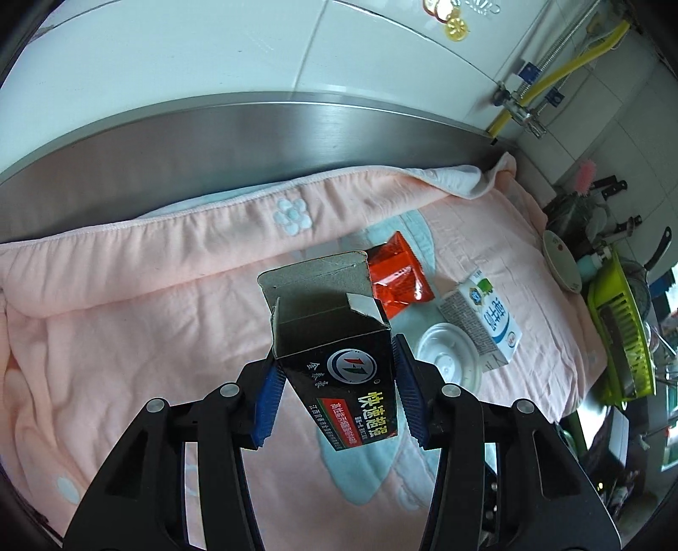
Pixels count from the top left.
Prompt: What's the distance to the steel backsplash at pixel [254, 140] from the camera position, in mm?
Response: 212

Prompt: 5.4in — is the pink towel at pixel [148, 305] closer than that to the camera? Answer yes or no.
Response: No

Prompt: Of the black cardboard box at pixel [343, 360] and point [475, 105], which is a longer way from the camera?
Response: point [475, 105]

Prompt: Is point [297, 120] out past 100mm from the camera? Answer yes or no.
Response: Yes

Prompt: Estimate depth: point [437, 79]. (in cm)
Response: 26.2

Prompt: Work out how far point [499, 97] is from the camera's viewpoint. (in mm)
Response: 326

